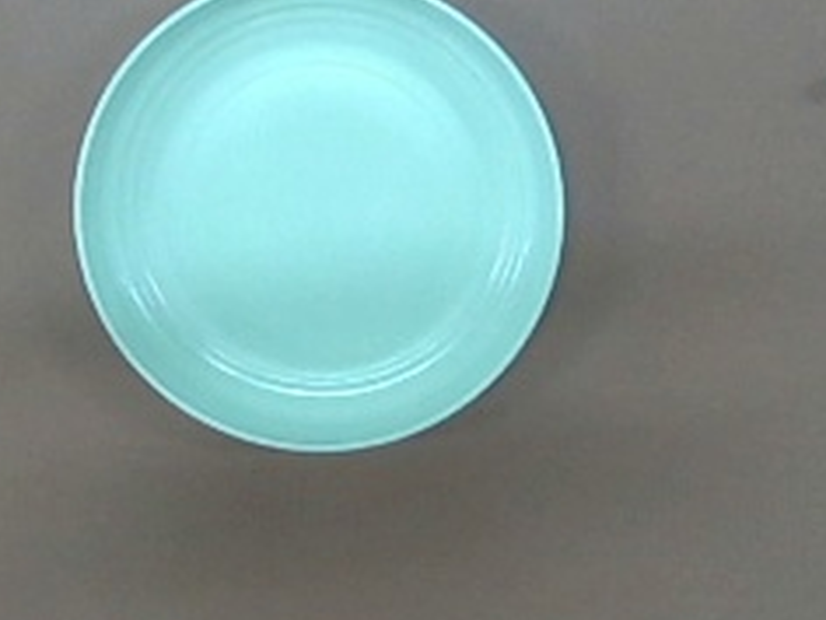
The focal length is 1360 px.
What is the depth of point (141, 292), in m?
0.561
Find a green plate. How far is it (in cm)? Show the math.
Location: (316, 201)
Edge pixels: (75, 210), (561, 210)
Apparent size = 561 − 75 = 486 px
Physical size ≈ 19.6 cm
Distance = focal length × physical size ÷ apparent size = 1360 × 19.6 ÷ 486 = 54.8 cm
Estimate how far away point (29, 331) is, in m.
0.581
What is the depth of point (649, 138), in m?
0.564
